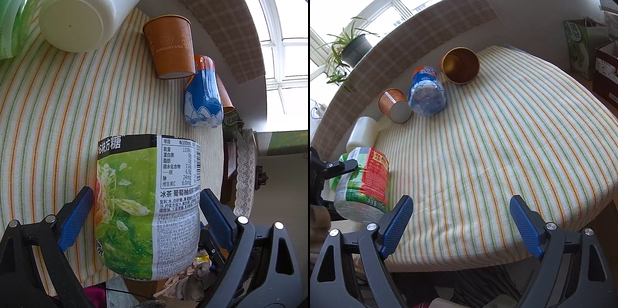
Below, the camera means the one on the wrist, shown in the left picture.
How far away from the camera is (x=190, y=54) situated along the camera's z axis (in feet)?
0.510

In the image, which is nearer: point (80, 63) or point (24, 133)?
point (24, 133)

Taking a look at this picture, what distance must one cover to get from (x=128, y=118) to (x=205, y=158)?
0.710 ft

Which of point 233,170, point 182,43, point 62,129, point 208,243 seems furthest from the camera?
point 233,170

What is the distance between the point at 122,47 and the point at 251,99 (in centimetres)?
64.5

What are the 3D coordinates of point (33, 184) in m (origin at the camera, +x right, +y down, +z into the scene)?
(-0.089, 0.024, 0.078)

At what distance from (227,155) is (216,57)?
1.605ft

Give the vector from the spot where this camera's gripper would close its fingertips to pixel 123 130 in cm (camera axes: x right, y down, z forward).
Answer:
(-2.3, -5.5, 1.4)

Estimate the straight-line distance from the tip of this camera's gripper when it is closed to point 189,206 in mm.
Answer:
56

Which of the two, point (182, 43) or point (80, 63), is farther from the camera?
point (182, 43)

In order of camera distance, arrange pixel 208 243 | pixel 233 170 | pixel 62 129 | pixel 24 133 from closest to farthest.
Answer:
pixel 24 133 < pixel 62 129 < pixel 208 243 < pixel 233 170

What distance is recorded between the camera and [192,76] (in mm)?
215

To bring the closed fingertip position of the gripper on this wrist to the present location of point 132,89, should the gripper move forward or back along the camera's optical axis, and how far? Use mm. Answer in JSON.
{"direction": "forward", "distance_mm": 24}

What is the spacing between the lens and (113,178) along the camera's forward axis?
0.269ft

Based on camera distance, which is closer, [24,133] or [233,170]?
[24,133]

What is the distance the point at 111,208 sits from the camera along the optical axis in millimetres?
80

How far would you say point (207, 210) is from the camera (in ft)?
0.311

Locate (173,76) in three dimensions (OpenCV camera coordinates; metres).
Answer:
(0.028, -0.108, 0.186)

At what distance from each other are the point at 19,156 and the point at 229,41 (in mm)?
452

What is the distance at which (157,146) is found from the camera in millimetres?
79

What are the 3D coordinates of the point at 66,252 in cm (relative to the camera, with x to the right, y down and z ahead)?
(-7.6, 9.0, 9.1)

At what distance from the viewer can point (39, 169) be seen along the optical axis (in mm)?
84

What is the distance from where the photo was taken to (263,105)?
57.5cm

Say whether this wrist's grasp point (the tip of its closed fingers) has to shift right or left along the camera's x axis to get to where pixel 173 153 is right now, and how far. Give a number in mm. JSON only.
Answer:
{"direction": "right", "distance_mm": 19}

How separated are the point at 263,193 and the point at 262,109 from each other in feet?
7.234

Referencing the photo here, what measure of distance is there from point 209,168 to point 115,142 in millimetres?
287

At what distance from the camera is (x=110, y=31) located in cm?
7.7
